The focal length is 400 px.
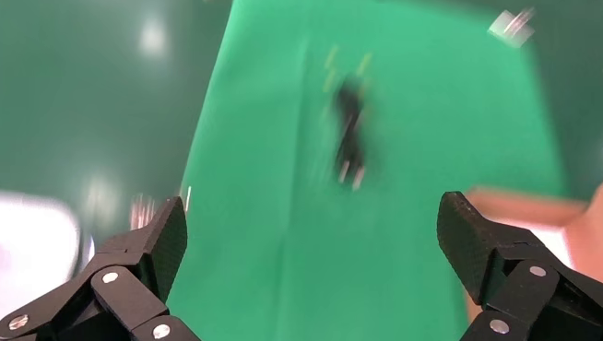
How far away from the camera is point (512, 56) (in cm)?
77.9

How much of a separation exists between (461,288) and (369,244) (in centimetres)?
13.2

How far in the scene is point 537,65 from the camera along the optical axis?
785mm

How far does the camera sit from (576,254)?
1.868 ft

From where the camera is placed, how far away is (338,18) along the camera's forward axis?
71.9 centimetres

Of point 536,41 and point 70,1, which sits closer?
point 70,1

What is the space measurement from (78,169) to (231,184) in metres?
0.191

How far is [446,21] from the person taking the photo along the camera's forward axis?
0.785 meters

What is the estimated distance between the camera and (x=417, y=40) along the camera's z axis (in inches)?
29.10

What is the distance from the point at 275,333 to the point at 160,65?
410 mm

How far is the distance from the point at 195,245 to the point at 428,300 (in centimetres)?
29.7

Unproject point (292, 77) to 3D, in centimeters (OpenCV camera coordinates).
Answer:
(-1.4, -14.4, 63.2)

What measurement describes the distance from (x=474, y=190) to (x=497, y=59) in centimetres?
30.4

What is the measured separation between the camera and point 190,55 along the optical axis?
61.2cm

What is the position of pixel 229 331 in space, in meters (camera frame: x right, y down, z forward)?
(-0.080, 0.177, 0.433)

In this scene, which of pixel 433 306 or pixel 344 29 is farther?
pixel 344 29

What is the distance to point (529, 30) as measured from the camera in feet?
2.728

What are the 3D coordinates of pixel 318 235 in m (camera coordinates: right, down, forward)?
(0.021, 0.084, 0.515)

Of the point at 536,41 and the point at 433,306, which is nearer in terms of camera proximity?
the point at 433,306

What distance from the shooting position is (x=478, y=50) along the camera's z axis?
765mm

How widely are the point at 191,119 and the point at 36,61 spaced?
0.761ft
